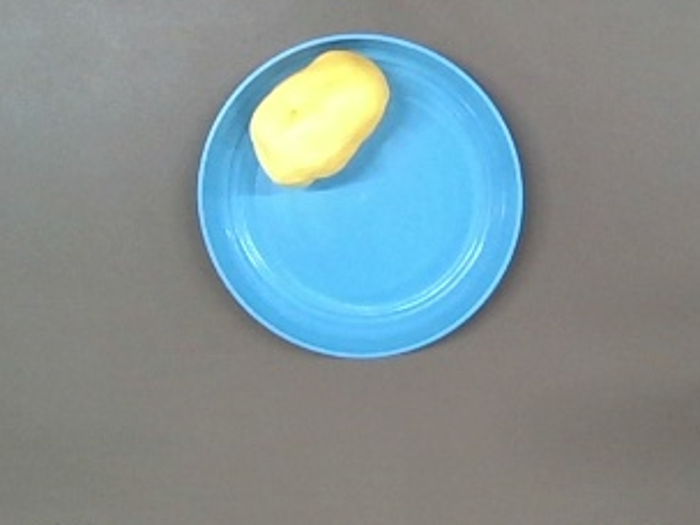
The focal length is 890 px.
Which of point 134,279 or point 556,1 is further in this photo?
point 134,279

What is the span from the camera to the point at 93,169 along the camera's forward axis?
586 millimetres

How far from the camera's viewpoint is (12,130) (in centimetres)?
58.8

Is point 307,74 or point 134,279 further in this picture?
point 134,279

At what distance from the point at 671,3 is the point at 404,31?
0.166m

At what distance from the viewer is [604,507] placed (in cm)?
57.9

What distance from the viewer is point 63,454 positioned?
0.616 meters

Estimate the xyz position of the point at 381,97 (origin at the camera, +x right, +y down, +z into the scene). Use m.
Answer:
(0.019, -0.097, 0.519)

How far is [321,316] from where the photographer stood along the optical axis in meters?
0.572

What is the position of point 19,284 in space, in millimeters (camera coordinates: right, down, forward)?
(-215, 14, 603)

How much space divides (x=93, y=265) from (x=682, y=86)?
0.393m

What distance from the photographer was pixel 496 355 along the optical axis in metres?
0.573

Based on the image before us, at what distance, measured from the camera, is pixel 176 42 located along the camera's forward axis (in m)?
0.568

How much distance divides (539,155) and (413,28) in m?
0.112

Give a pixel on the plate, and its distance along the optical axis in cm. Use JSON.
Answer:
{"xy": [399, 247], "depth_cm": 56.4}

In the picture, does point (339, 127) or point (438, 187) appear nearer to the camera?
point (339, 127)

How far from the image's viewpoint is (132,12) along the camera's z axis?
568 millimetres

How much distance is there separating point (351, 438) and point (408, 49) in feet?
0.831
